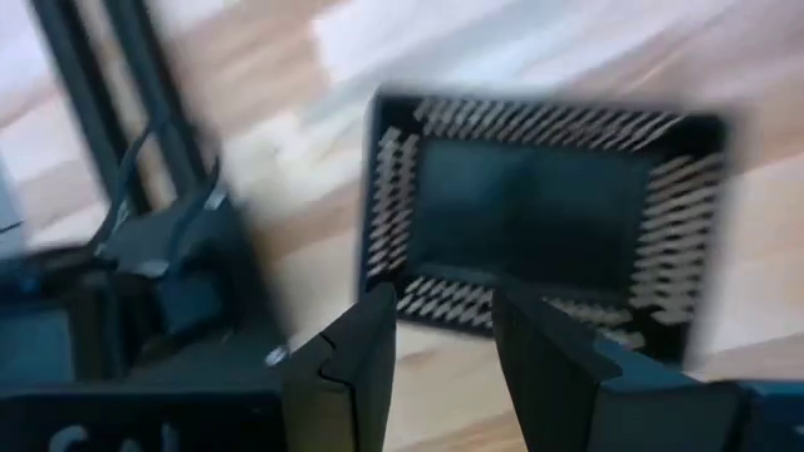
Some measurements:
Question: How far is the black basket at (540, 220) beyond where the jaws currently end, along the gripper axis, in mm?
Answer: About 125 mm.

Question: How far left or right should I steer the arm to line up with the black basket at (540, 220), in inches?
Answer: Best guess: 2.6 in right.

